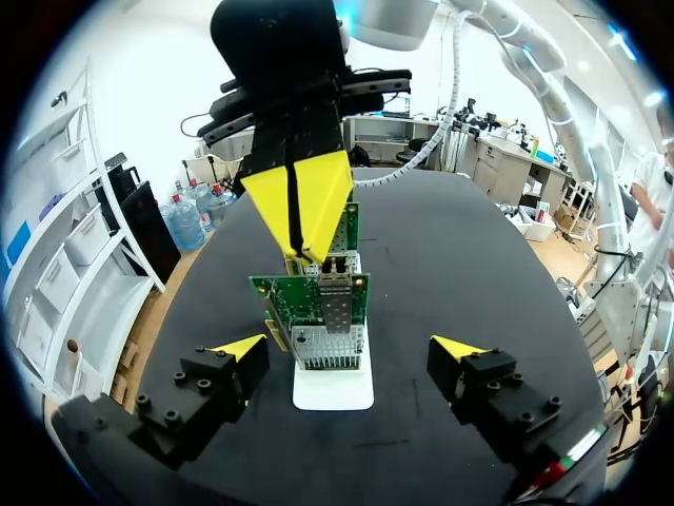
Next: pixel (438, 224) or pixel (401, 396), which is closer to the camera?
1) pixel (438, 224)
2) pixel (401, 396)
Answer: 2)
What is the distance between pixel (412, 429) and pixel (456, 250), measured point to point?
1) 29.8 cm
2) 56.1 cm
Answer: 1)
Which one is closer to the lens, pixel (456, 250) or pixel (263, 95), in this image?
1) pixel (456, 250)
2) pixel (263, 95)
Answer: 2)
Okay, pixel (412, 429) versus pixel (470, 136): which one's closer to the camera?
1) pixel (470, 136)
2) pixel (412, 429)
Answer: 2)
